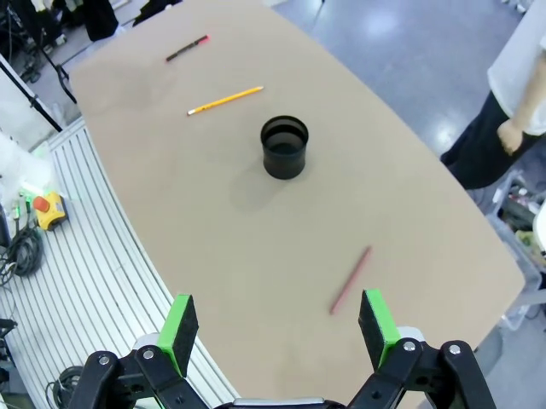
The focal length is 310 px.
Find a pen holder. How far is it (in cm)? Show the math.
Location: (285, 135)
Opposite edges: (284, 116), (284, 179)
Size in the image = 179 - 116 = 63 px
Real size ≈ 11.9 cm
Depth = focal length × real size / size in the image = 310 × 11.9 / 63 = 58.6 cm
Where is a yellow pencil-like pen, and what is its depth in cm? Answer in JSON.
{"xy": [258, 89], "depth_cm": 66.5}
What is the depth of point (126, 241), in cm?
70.7
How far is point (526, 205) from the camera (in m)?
1.27
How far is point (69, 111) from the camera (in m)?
1.76
